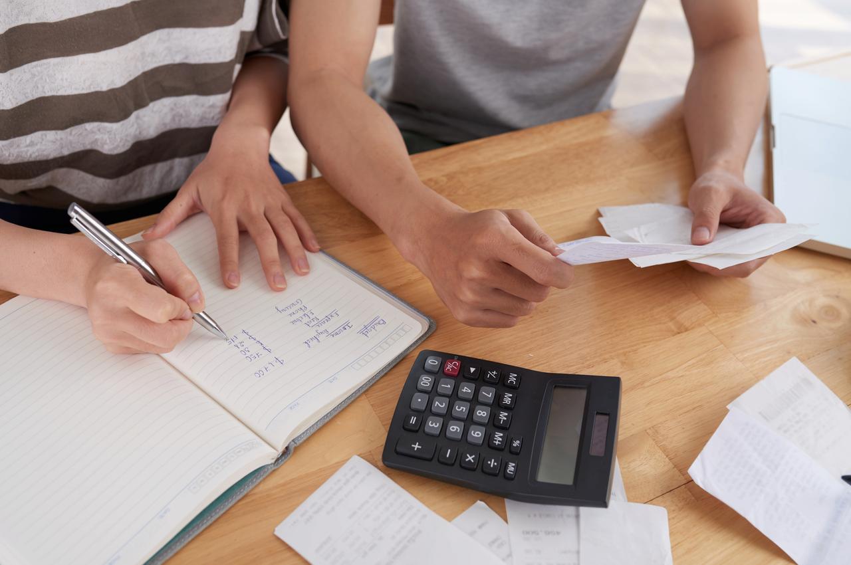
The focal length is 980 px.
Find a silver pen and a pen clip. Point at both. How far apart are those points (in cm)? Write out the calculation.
Silver pen: at (127, 257), depth: about 64.4 cm
Pen clip: at (97, 240), depth: about 64.3 cm
Difference in the image plane: about 2.2 cm
Depth difference = 64.4 - 64.3 = 0.1 cm
Total distance = sqrt(difference in the image plane^2 + depth difference^2) = sqrt(2.2^2 + 0.1^2) = 2.2 cm
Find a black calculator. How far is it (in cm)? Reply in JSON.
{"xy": [506, 429], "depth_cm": 60.0}
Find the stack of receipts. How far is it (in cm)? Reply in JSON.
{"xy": [674, 239], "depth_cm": 74.0}
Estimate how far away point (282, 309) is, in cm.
67.9
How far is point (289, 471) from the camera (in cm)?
58.9
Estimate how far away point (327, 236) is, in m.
0.756
